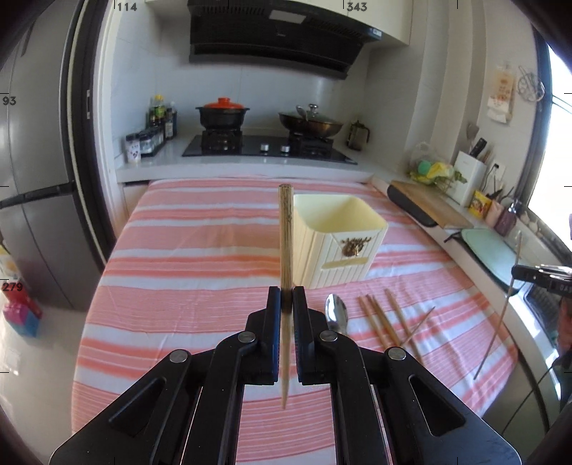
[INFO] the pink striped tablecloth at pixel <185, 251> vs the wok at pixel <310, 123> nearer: The pink striped tablecloth.
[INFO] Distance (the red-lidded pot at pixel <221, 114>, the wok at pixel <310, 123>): 38.1 cm.
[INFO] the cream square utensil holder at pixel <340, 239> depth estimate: 32.8 cm.
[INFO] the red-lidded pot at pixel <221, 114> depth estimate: 80.5 cm.
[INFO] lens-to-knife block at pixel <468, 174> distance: 74.6 cm.
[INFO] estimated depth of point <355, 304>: 37.1 cm.
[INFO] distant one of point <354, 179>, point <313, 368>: Point <354, 179>.
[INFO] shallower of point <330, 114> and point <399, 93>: Point <399, 93>.
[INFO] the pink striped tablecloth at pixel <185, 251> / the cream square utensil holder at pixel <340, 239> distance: 29.8 cm.
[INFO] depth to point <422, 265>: 48.4 cm.
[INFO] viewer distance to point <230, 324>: 30.7 cm.
